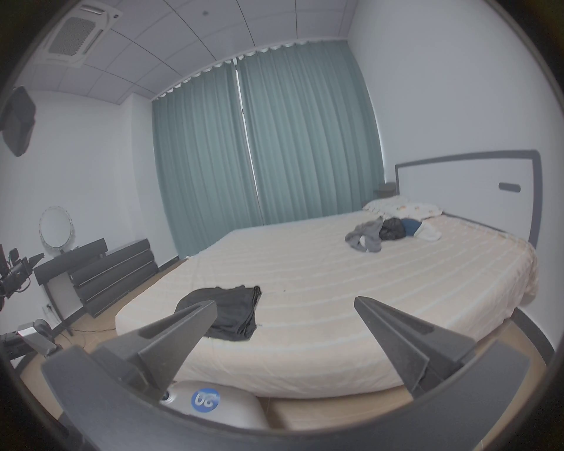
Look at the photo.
the surface at (x=268, y=295) depth value:
52 cm.
the surface at (x=282, y=151) camera distance:
175 cm.
distance camera to the surface at (x=215, y=127):
176 cm.
viewer distance to the surface at (x=315, y=315):
39 cm.
